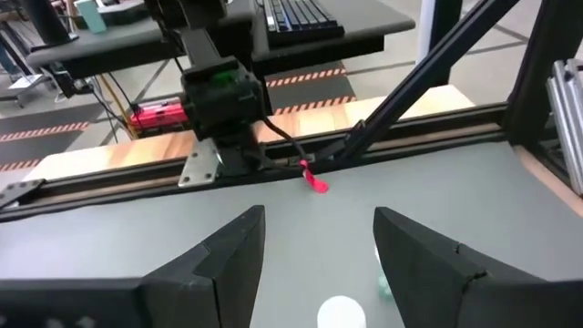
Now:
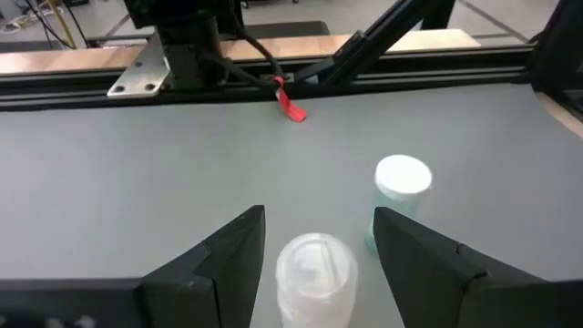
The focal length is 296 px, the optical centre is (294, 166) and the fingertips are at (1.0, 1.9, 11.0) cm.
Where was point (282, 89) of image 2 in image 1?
[307, 169]
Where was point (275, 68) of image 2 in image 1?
[299, 151]
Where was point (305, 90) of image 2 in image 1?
[326, 166]
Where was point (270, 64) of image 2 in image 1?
[294, 147]
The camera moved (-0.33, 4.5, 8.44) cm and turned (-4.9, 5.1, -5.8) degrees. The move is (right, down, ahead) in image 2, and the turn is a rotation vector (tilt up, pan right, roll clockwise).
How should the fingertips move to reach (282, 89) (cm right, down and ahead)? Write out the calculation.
Match in image 1: (307, 169)
Lens distortion: small
Corrected for the turn = (307, 169) rotated by (4.9, -5.1, 5.8) degrees = (282, 144)
Disparity in y = 144 - 89 = 55 px
Pixels from centre = 144 - 166 = -22 px
Depth = (focal length * move down - pixels from centre * move ahead) / disparity = (296 * 4.5 - (-22) * 8.44) / 55 = (1332 - (-185.68)) / 55 = 1517.68 / 55 = 27.6 cm
Right of the camera = (x - centre x) * depth / focal length = (282 - 294) * 27.6 / 296 = -1.1 cm
Down from the camera = (y - centre y) * depth / focal length = (89 - 166) * 27.6 / 296 = -7.2 cm
Offset = (right, down, depth) - fingertips = (-1.1, -7.2, 27.6) - (1.0, 1.9, 11.0) = (-2.1, -9.1, 16.6) cm
Between the fingers? no
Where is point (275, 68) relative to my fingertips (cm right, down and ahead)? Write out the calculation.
Match in image 1: (299, 151)
Lens distortion: small
Corrected for the turn = (299, 151) rotated by (4.9, -5.1, 5.8) degrees = (275, 125)
Disparity in y = 125 - 68 = 57 px
Pixels from centre = 125 - 166 = -41 px
Depth = (focal length * move down - pixels from centre * move ahead) / disparity = (296 * 4.5 - (-41) * 8.44) / 57 = (1332 - (-346.04)) / 57 = 1678.04 / 57 = 29.4 cm
Right of the camera = (x - centre x) * depth / focal length = (275 - 294) * 29.4 / 296 = -1.9 cm
Down from the camera = (y - centre y) * depth / focal length = (68 - 166) * 29.4 / 296 = -9.7 cm
Offset = (right, down, depth) - fingertips = (-1.9, -9.7, 29.4) - (1.0, 1.9, 11.0) = (-2.9, -11.6, 18.4) cm
Between the fingers? no
